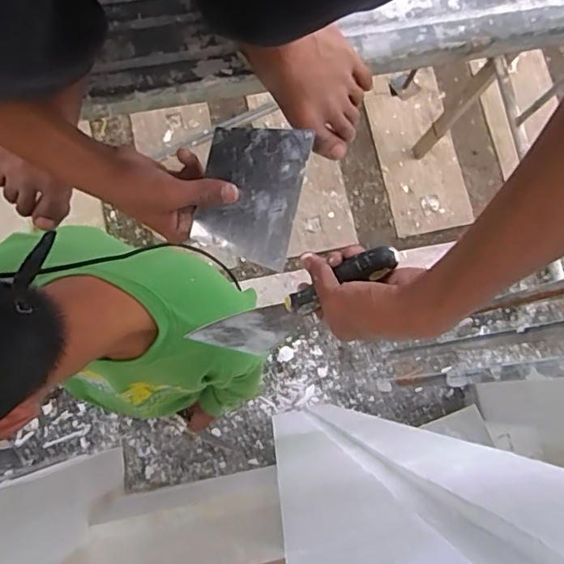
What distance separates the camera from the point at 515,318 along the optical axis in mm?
2209

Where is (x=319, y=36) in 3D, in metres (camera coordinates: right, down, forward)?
(0.037, -0.242, 0.539)

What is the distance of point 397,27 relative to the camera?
1.924ft

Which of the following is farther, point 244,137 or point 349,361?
point 349,361

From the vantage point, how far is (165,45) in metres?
0.56

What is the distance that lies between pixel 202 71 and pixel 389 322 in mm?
335

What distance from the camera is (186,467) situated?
2036mm

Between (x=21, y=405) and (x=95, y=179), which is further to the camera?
(x=21, y=405)

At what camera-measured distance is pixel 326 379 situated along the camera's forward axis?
2110mm

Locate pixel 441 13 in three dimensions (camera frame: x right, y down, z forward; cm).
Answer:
(17.3, -29.2, 59.5)

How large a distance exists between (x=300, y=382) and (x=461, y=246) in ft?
5.90

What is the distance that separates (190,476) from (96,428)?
16.07 inches

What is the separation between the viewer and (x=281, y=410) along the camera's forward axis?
205.0cm

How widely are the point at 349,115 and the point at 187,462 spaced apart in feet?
5.70

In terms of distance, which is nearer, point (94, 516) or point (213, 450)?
point (94, 516)

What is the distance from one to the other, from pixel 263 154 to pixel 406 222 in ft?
8.08

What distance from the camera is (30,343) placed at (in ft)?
1.71

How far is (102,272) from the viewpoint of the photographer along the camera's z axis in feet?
2.17

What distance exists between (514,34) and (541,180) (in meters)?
0.41

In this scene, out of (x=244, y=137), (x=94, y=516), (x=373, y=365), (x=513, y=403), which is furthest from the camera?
(x=373, y=365)

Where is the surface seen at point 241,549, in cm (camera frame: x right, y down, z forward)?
(-11.7, 76.4, 155.8)

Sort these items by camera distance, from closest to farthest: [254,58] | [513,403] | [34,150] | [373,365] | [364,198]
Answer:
[34,150], [254,58], [513,403], [373,365], [364,198]

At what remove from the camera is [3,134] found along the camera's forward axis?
1.393 ft
